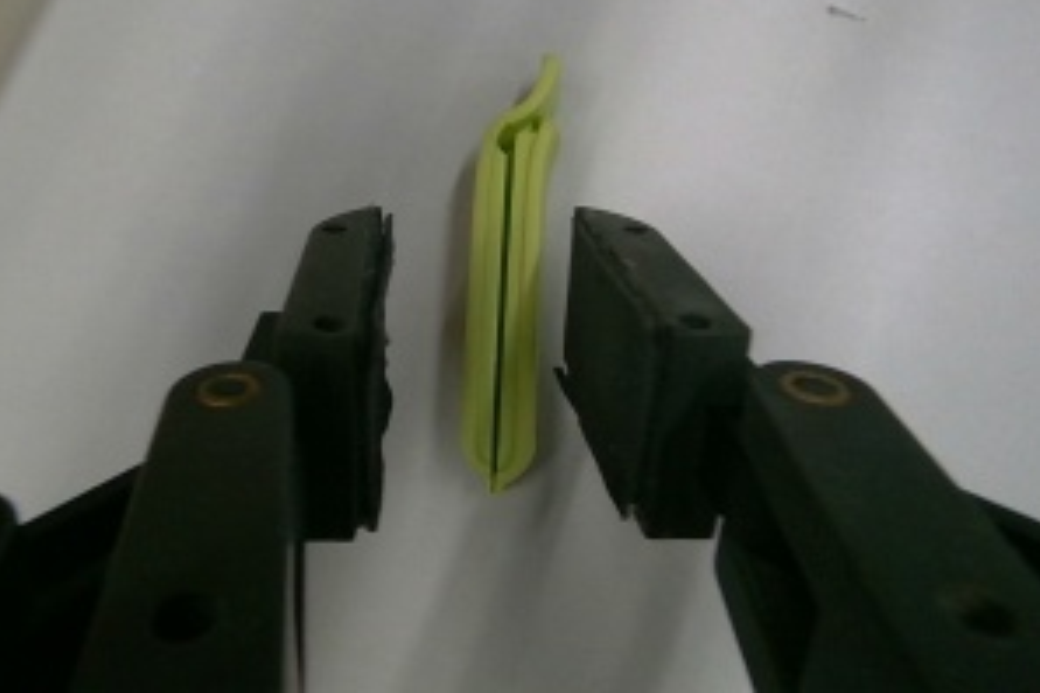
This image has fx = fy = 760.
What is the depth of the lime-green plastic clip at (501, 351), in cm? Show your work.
True size ≈ 5.9 cm
Endpoints: (491, 488), (522, 100)
Size in the image = √((522 − 491)² + (488 − 100)²) = 389 px
Distance = focal length × true size / size in the image = 760 × 5.9 / 389 = 11.5 cm
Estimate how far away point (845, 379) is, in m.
0.073
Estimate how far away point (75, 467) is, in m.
0.127
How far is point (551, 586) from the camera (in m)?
0.111
